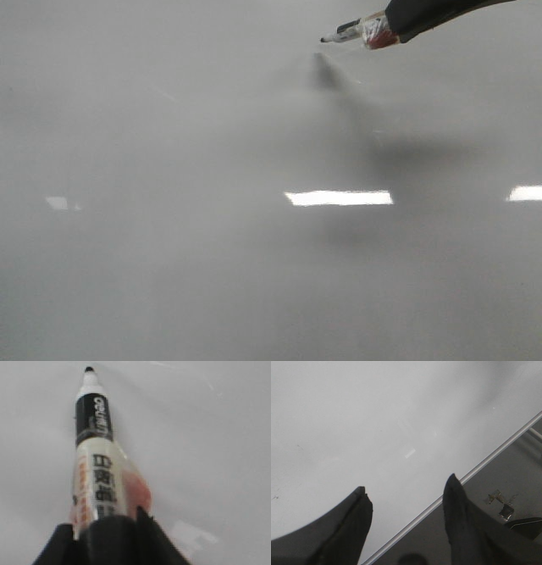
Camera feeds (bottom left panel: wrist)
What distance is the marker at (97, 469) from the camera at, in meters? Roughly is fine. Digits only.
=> 0.12
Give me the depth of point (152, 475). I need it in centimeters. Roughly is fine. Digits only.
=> 23
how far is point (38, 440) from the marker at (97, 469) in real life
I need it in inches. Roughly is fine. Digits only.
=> 5
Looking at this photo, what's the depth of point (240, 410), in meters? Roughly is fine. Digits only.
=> 0.23
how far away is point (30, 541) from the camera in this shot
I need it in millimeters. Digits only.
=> 243
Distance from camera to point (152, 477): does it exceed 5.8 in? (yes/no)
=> yes
